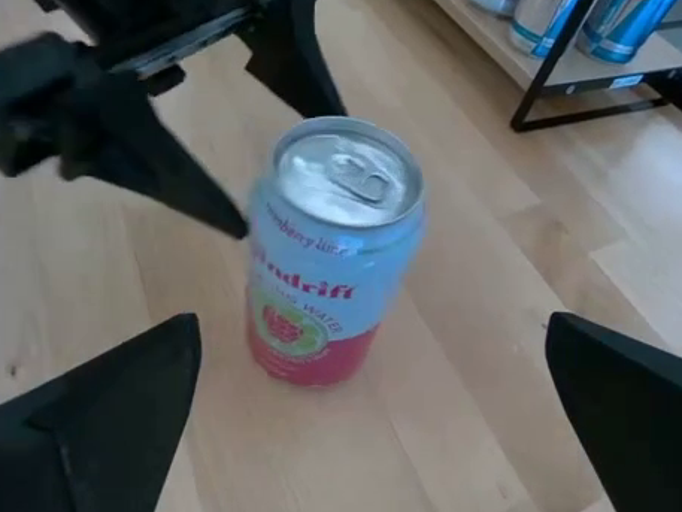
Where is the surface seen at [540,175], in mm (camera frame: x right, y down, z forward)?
(158, -64, 384)

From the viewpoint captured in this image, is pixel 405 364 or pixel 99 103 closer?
pixel 99 103

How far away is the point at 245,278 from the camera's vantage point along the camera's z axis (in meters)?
0.28

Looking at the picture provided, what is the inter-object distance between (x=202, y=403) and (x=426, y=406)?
0.11 meters

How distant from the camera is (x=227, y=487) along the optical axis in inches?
8.49

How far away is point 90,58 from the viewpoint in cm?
16.8

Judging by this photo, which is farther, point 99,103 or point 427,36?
point 427,36

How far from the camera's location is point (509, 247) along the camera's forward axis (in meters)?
0.33

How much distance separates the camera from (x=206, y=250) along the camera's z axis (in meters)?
0.29

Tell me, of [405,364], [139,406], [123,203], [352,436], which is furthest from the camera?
[123,203]

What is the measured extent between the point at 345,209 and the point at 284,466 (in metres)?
0.13

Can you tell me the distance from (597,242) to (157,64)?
30.7 centimetres

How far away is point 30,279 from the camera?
0.26 m

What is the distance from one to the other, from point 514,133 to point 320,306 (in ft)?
0.99

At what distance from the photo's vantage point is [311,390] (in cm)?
24.9

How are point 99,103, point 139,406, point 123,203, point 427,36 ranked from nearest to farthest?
point 139,406 → point 99,103 → point 123,203 → point 427,36

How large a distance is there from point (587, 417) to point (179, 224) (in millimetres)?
253

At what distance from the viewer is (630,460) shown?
0.294ft

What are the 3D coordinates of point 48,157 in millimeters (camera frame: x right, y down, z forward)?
(-113, -38, 186)

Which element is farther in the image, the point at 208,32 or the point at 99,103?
the point at 208,32

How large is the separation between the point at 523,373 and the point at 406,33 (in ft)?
1.19

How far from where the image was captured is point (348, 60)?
0.44 meters

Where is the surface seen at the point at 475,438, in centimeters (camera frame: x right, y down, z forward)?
(6.8, 9.2, 24.7)
